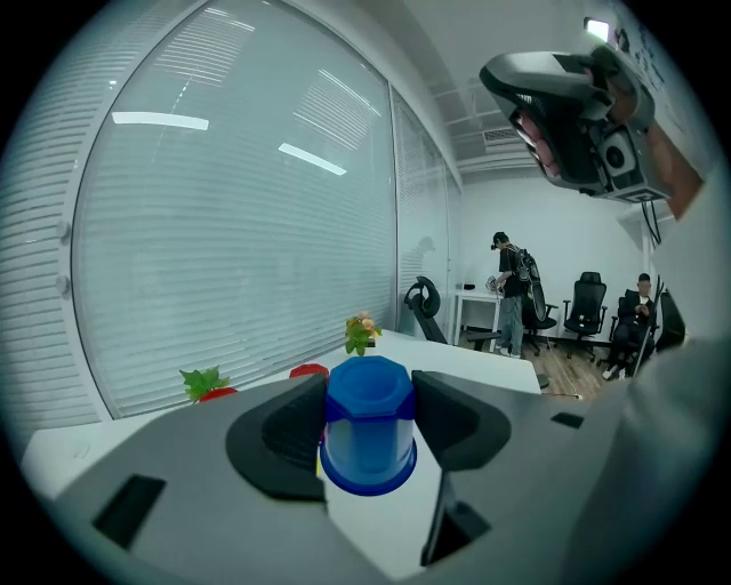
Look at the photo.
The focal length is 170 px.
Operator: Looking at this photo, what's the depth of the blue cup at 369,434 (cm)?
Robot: 6.5
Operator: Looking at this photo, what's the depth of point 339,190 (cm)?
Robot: 53.4
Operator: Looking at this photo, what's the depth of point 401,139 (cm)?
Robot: 80.8
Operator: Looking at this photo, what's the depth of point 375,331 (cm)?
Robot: 44.1
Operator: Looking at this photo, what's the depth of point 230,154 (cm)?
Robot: 27.1
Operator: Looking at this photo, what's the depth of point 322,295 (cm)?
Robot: 52.4
